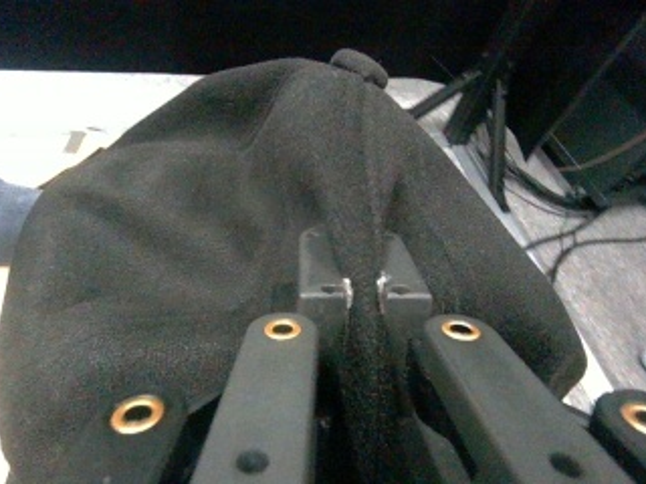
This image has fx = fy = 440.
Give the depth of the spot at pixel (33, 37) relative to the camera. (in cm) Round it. The spot at pixel (33, 37) sits about 127 cm away.
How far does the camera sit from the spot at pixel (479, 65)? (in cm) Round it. It's 152 cm away.
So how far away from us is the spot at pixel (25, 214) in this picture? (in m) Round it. 0.44 m or so.
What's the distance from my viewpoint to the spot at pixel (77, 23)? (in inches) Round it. It's 50 in away.
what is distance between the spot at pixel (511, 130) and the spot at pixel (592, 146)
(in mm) It's about 258 mm.
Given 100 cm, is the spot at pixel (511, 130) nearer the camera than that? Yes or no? no
